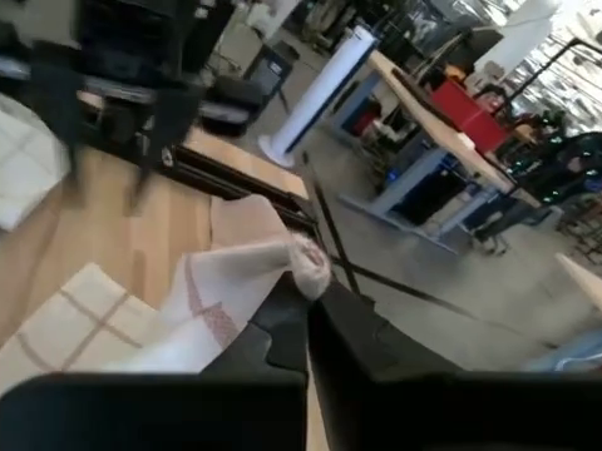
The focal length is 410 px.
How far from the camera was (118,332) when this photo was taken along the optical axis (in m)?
0.384

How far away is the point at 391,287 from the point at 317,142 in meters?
1.596

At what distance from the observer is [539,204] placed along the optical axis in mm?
3603

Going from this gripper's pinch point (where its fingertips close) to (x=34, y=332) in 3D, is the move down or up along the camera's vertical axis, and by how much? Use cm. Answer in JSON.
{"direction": "down", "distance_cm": 7.5}

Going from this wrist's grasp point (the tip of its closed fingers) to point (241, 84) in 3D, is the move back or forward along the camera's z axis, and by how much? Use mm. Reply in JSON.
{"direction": "forward", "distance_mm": 152}

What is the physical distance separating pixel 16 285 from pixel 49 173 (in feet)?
0.527

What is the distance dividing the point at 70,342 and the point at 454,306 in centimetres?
308.4

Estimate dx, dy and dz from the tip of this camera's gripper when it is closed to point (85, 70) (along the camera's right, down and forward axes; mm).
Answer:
(-128, -112, 121)

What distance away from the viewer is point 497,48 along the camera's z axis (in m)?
3.968

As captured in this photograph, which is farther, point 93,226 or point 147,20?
point 93,226

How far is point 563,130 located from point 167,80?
418.4 cm

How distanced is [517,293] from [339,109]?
8.311 ft

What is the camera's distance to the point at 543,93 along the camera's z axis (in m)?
3.979

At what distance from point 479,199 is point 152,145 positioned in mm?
3619

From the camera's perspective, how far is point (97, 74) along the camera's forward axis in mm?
236

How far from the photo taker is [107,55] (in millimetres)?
229

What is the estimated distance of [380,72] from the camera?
9.954 ft

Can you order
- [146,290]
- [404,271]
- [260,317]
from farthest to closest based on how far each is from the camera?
[404,271] → [146,290] → [260,317]

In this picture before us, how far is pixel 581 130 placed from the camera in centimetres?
359.0

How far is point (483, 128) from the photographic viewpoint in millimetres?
3126

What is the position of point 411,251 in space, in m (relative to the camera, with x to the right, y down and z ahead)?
(0.870, 0.204, 3.325)

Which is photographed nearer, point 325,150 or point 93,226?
point 93,226

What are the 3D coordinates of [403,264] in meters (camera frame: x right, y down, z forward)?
(0.731, 0.287, 3.029)

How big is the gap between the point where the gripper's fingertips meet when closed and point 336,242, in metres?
2.529

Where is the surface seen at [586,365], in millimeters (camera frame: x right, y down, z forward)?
(1572, 776, 2392)

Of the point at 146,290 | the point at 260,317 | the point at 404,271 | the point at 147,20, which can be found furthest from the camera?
the point at 404,271

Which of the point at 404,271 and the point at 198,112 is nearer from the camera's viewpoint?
the point at 198,112
